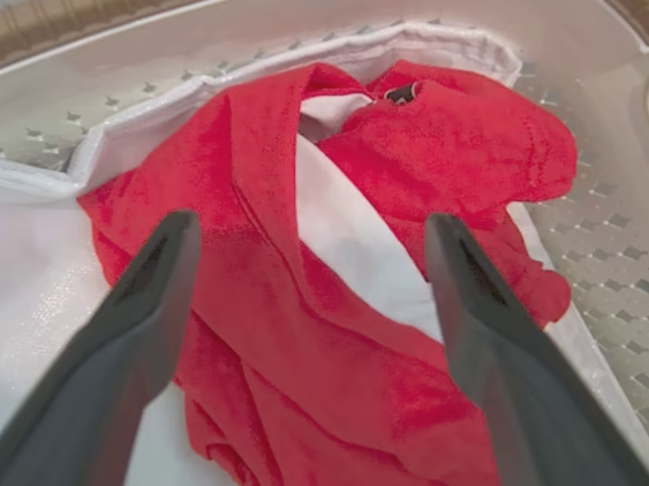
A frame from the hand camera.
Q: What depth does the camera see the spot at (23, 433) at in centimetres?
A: ~6.3 cm
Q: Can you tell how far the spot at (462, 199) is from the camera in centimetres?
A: ~17.5 cm
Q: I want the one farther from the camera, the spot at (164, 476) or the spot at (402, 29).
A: The spot at (164, 476)
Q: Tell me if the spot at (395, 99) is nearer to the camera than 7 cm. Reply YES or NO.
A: NO
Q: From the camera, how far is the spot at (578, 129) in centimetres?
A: ~19.1 cm
